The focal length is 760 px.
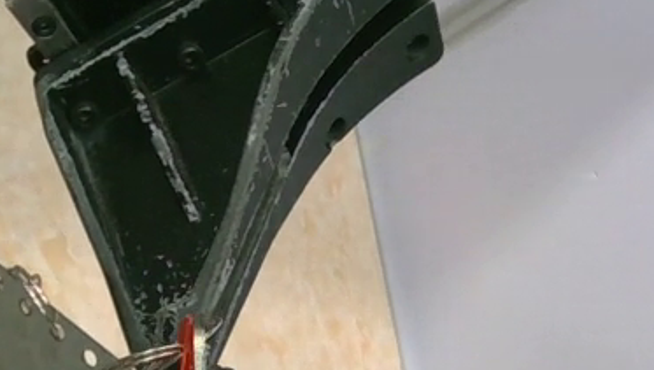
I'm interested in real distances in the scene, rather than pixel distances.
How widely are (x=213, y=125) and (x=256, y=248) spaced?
0.108ft

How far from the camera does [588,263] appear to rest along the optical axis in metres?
0.82

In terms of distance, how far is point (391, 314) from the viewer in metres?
0.92

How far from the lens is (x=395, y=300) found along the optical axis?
943 mm

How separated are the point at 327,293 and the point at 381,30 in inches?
25.63

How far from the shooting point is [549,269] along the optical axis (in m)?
0.84

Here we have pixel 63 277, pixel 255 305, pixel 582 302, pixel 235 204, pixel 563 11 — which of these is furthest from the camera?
pixel 563 11

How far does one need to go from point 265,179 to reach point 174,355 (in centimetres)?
5.0

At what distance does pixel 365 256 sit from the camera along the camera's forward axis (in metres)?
0.93

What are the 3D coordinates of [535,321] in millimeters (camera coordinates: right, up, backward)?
(221, -148, -837)

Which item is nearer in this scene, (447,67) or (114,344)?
(114,344)

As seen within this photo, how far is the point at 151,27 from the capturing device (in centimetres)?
18.6

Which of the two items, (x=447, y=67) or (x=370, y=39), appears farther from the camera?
(x=447, y=67)

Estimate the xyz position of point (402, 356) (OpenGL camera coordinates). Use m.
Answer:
(0.087, -0.203, -0.896)

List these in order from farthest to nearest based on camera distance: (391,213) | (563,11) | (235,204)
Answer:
(391,213) > (563,11) > (235,204)

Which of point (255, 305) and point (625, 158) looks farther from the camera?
point (625, 158)

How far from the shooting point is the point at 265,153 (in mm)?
172

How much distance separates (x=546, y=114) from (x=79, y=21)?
0.78m

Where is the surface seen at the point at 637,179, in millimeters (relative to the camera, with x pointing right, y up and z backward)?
(309, 2, -818)

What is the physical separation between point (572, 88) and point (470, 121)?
123 mm

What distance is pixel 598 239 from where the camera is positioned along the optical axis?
0.82 meters

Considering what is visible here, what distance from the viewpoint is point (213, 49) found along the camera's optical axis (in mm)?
192

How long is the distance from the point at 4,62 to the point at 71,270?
18.9cm
